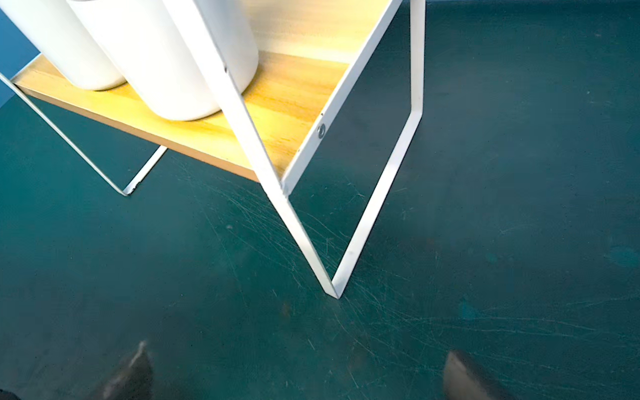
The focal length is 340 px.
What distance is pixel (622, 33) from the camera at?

38.3 cm, roughly.

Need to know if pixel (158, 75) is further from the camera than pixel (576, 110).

no

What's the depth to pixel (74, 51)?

It's about 20.3 cm away.

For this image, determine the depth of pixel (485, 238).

Around 29.4 cm.

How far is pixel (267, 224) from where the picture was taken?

Its depth is about 34.0 cm.

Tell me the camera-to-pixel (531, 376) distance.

Maybe 24.2 cm.

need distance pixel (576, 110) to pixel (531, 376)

Around 23.8 cm, point to point.

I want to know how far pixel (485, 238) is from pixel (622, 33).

It's about 28.1 cm.

